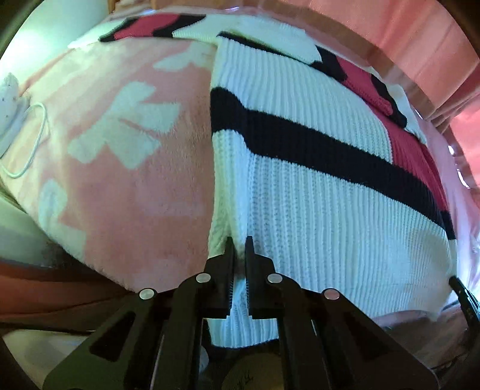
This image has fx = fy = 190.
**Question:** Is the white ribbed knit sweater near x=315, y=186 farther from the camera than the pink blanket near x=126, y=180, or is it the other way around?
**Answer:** white ribbed knit sweater

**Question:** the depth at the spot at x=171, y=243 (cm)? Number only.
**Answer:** 12.0

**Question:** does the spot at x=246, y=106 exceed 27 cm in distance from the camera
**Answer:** No

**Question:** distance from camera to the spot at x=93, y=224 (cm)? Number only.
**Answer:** 11.1

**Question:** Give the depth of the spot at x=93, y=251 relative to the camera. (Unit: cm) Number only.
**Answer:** 10.6

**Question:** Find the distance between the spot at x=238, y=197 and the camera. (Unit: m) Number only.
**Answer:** 0.119

